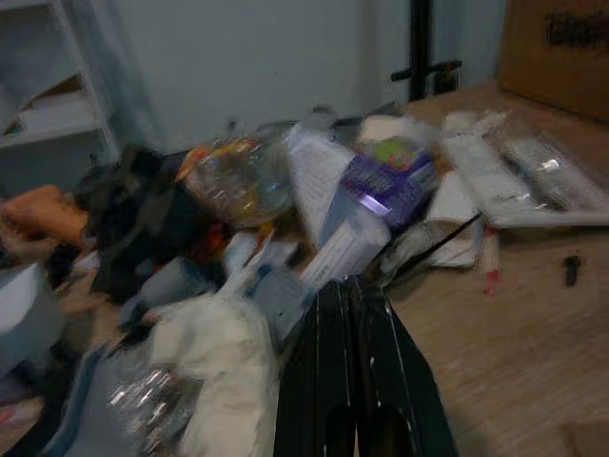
| less depth (the point at (133,425) vs the point at (546,123)) | the point at (133,425) |
| distance from camera to the point at (121,208) | 30.4 centimeters |
| the point at (47,194) depth | 41.6 centimeters |
